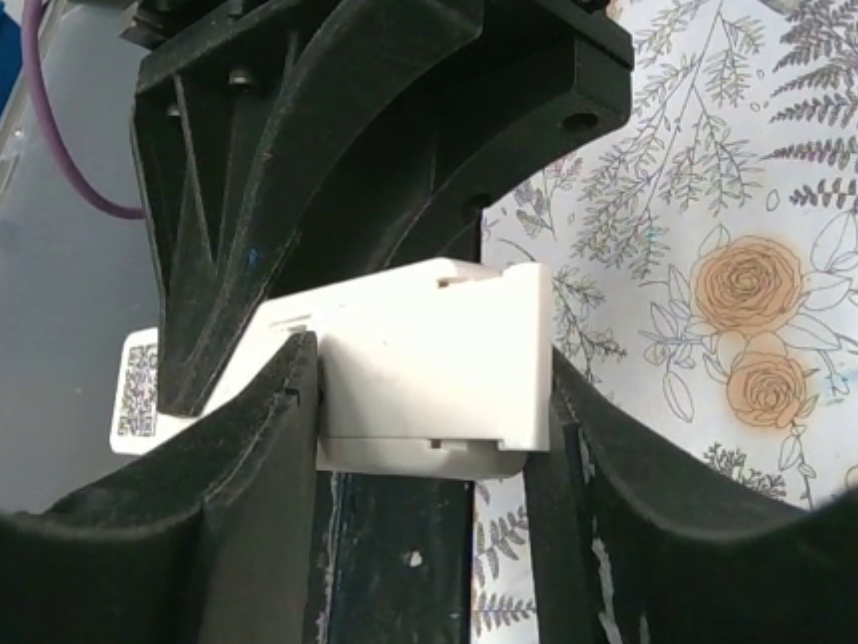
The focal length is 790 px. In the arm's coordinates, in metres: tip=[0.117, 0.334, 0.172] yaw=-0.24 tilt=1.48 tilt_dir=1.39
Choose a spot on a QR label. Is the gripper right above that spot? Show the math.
QR label: pixel (140, 389)
Going straight down, the gripper lands at: (428, 352)
Offset right in the picture ~ -0.094 m
Offset up in the picture ~ 0.016 m (measured parallel to the ground, though from here the point appears below the landing spot)
Picture right, in the arm's axes = (cos(yaw), sin(yaw)) = (cos(-0.24), sin(-0.24)) = (0.971, -0.238)
Picture up, in the arm's axes = (-sin(yaw), cos(yaw)) = (0.238, 0.971)
Move = offset right * picture right + offset up * picture up = -0.094 * (0.971, -0.238) + 0.016 * (0.238, 0.971) = (-0.087, 0.038) m
New position = tip + move = (0.117, 0.334) + (-0.087, 0.038) = (0.030, 0.372) m
Distance to move = sqrt((-0.087)**2 + 0.038**2) = 0.095 m
Lined up (within 0.02 m)? 0.095 >= 0.02, so no
